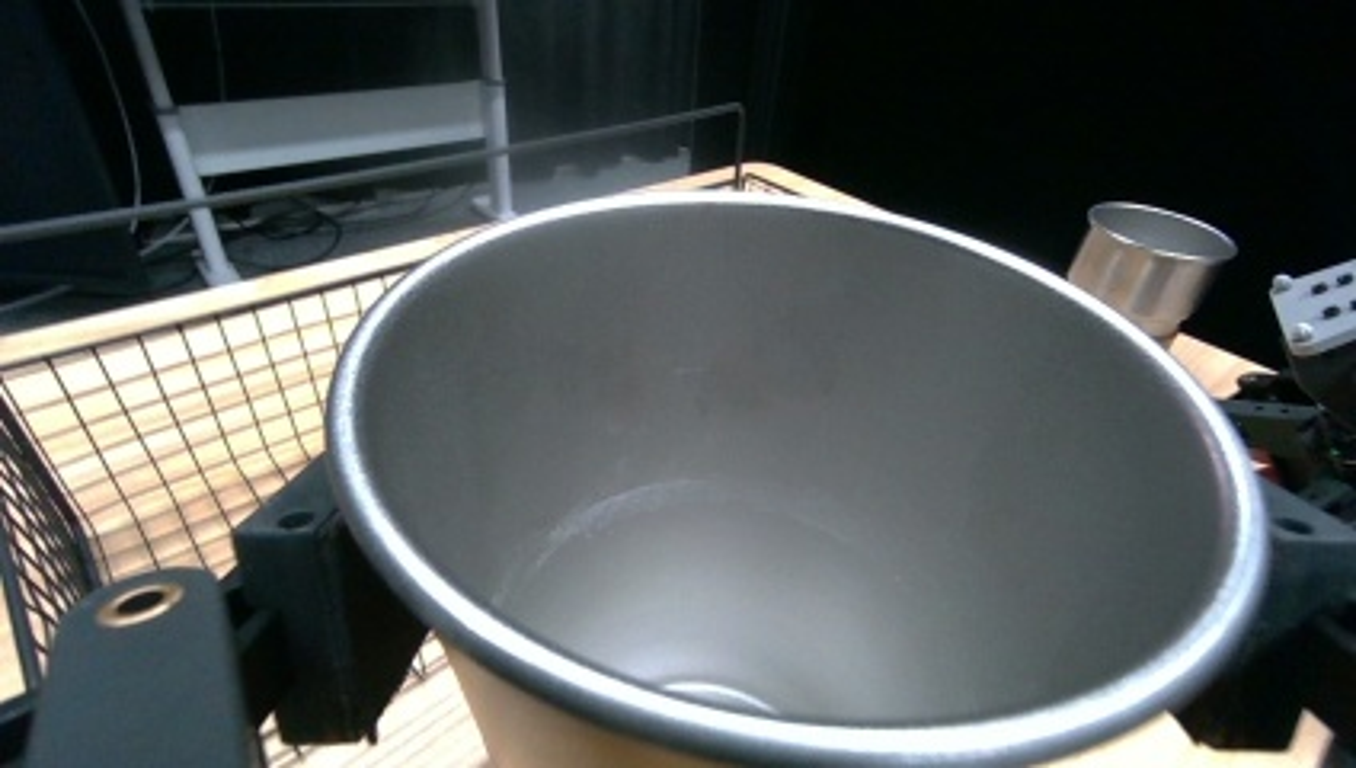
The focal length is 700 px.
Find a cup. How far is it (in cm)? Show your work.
Position in the image: (1149, 257)
Edge pixels: (1089, 218), (1200, 293)
Apparent span = sqrt((1200 - 1089)^2 + (293 - 218)^2) = 134 px
True span ≈ 7.2 cm
Depth = focal length * true span / apparent span = 700 * 7.2 / 134 = 37.6 cm
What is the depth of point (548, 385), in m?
0.100
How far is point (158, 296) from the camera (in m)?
1.532
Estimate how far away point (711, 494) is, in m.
0.131
